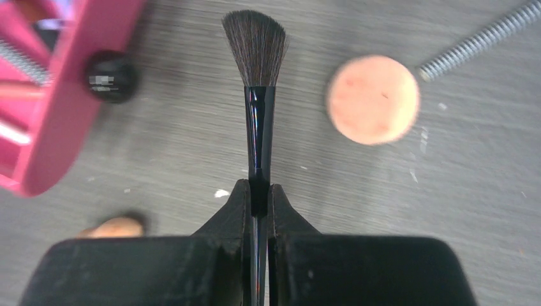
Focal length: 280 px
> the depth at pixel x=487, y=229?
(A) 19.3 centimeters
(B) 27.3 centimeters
A
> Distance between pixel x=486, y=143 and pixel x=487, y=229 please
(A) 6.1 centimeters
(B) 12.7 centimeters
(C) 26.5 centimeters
A
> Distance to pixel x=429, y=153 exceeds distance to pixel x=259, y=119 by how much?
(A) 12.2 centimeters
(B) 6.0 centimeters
B
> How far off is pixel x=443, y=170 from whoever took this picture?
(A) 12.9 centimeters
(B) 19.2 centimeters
B
